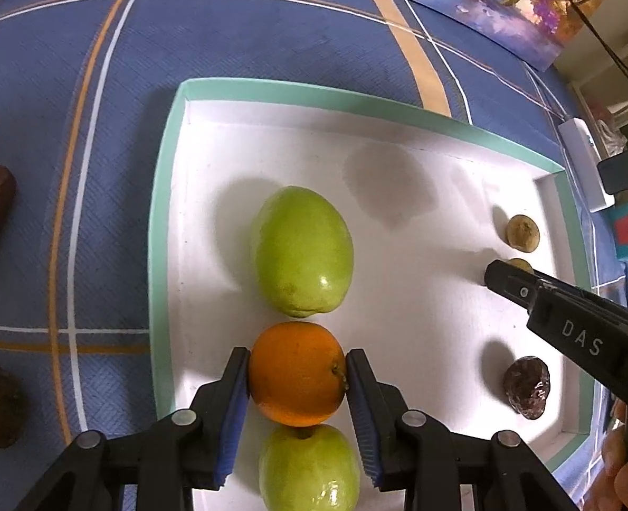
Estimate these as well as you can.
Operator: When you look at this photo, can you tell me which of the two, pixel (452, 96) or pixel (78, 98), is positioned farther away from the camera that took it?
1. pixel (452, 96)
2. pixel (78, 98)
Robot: 1
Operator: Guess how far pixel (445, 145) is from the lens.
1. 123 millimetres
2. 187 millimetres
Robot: 2
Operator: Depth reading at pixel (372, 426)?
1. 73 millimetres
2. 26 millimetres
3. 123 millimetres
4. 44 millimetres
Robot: 1
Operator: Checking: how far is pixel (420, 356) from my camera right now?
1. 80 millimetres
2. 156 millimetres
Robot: 2
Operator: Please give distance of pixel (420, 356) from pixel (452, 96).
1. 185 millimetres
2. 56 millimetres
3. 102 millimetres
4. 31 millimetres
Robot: 1
